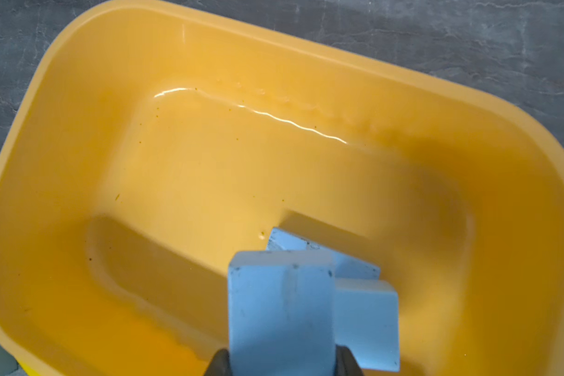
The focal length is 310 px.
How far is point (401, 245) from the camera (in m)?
0.172
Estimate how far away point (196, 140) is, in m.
0.201
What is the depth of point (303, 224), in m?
0.182
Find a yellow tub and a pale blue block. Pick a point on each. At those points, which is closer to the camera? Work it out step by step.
Yellow tub: pixel (196, 130), depth ~ 20.2 cm
Pale blue block: pixel (282, 350), depth ~ 8.2 cm
Comparison: 8.2 < 20.2
Closer to the camera: pale blue block
